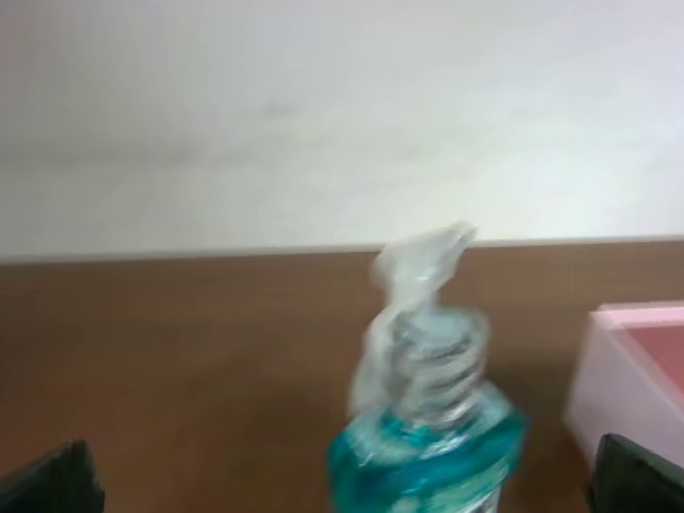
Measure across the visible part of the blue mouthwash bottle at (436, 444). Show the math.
Real size ≈ 6.8 cm
Endpoints: (349, 423), (517, 465)
Apparent size = sqrt((517 - 349)^2 + (465 - 423)^2) = 173 px
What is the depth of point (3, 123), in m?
0.56
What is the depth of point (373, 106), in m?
0.56
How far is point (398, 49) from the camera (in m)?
0.54
